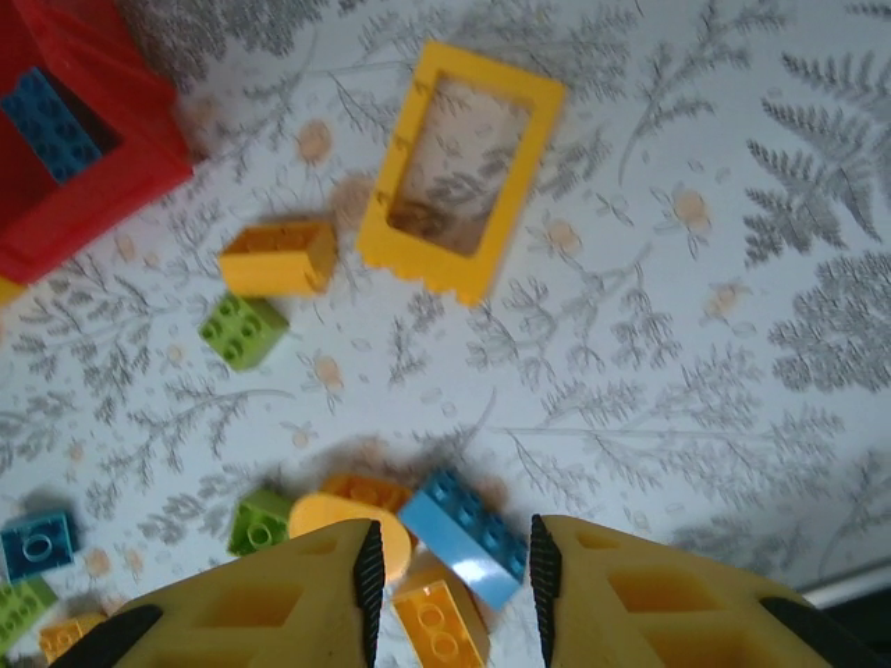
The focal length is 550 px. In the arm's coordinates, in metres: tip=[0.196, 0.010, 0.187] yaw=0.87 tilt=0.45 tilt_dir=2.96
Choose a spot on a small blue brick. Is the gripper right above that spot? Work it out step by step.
Small blue brick: at (38, 542)
Spot straight below the gripper: (536, 386)
Error right in the image ~ -0.292 m
Error up in the image ~ -0.097 m
Image right, in the arm's axes = (cos(yaw), sin(yaw)) = (cos(0.87), sin(0.87)) = (0.645, 0.764)
Image up, in the arm's axes = (-sin(yaw), cos(yaw)) = (-0.764, 0.645)
Move = error right * image right + error up * image up = -0.292 * (0.645, 0.764) + (-0.097) * (-0.764, 0.645) = (-0.114, -0.286) m
New position = tip + move = (0.196, 0.010) + (-0.114, -0.286) = (0.082, -0.276) m
Distance to move = sqrt((-0.114)**2 + (-0.286)**2) = 0.308 m
Lined up (within 0.02 m)? 0.308 >= 0.02, so no
